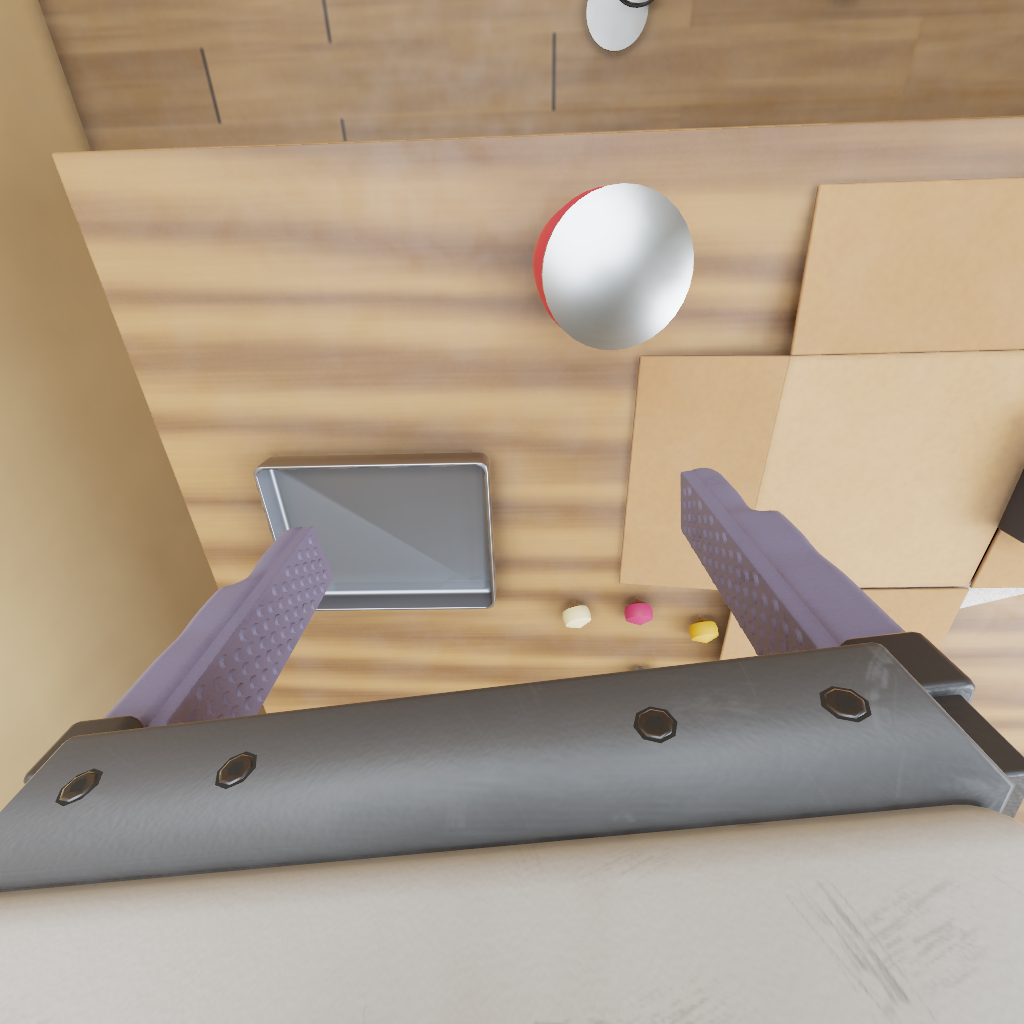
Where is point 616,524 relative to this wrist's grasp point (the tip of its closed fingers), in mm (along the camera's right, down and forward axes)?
(93, 6, 268)

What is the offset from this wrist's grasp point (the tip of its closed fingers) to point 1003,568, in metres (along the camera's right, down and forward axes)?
(0.418, 0.043, 0.263)

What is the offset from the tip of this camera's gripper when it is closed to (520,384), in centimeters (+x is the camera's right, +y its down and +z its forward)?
(1.1, -9.9, 21.3)

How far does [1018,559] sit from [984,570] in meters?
0.025

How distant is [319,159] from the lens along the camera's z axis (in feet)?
0.991

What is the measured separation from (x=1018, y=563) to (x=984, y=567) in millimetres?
26

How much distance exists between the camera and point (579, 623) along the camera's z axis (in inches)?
17.50

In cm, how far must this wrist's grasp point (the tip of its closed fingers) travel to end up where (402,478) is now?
26.3

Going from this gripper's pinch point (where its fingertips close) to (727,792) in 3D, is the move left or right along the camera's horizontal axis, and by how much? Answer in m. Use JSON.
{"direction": "right", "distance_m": 0.026}

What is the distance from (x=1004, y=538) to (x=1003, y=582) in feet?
0.157

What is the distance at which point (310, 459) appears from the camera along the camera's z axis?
384 millimetres

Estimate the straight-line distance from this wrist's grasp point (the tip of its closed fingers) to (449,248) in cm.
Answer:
24.9

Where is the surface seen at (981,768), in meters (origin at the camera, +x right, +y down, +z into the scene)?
(0.044, 0.024, 0.046)

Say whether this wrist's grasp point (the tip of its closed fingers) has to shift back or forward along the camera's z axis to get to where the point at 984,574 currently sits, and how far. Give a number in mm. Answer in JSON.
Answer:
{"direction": "forward", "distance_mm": 266}

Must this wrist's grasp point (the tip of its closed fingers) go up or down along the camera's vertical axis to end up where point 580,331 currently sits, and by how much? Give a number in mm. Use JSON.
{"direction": "up", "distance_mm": 89}

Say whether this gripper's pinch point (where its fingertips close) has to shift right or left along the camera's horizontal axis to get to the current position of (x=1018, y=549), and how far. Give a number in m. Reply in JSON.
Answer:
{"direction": "right", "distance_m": 0.421}

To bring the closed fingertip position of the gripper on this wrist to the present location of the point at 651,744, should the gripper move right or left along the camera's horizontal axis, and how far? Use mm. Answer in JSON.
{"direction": "right", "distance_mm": 20}

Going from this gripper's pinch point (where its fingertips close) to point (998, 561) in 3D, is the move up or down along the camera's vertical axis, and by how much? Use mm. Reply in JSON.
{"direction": "down", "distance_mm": 37}

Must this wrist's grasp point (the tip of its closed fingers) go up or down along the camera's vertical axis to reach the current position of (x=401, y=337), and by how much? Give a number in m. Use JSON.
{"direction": "up", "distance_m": 0.128}

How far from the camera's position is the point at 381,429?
1.258 feet
